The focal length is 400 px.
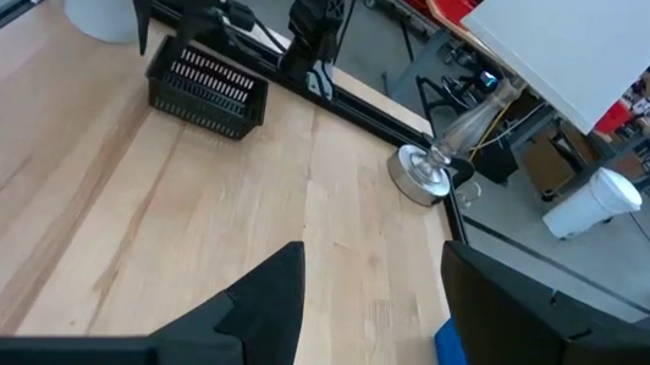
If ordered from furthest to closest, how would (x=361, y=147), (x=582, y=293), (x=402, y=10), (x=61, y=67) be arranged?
1. (x=402, y=10)
2. (x=582, y=293)
3. (x=361, y=147)
4. (x=61, y=67)

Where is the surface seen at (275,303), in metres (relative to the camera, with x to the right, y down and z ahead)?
(-0.009, 0.022, 0.072)

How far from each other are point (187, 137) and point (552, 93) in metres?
0.473

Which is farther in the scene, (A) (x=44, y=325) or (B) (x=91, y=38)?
(B) (x=91, y=38)

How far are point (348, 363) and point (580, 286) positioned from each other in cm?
294.0

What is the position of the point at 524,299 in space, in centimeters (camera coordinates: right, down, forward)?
(3.6, 2.1, 6.9)

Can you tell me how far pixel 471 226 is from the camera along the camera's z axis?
2.450 m

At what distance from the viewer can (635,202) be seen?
2629 millimetres

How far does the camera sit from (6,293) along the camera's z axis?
315mm

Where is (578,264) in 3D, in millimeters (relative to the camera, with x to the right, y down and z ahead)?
(1923, 620, 2924)

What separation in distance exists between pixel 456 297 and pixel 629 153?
3901 millimetres

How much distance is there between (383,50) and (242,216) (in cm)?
342.1

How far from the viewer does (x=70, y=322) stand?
325 millimetres

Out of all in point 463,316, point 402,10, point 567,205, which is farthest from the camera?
point 402,10

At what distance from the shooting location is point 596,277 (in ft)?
9.626

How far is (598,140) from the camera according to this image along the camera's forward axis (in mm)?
3032

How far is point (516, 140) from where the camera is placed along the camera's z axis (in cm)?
323.0

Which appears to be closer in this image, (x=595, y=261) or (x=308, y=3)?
(x=308, y=3)

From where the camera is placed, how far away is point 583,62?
48.4 cm

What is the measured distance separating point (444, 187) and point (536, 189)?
3.122 meters

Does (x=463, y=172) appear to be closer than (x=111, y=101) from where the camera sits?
No

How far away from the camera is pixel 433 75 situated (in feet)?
11.397

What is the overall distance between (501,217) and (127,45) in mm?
2682
